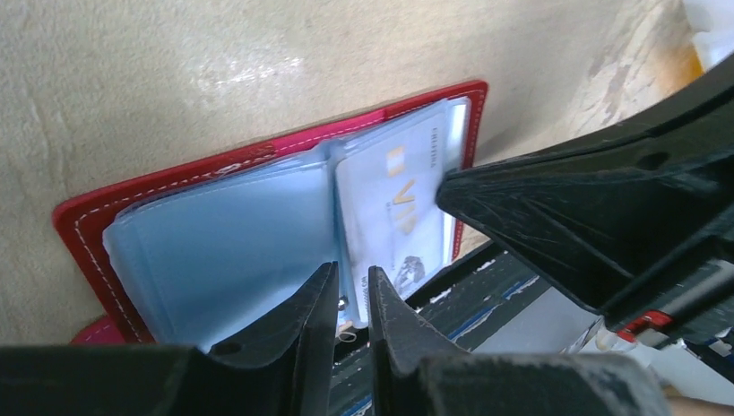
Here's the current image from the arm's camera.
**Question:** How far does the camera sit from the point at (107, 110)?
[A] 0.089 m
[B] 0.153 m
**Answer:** A

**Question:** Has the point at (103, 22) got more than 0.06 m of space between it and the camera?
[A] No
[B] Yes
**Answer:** B

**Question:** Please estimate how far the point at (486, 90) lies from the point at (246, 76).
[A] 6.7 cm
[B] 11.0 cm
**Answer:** B

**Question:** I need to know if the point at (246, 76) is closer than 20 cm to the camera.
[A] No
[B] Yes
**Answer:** B

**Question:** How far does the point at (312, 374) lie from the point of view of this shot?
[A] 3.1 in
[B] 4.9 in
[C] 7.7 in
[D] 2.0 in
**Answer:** A

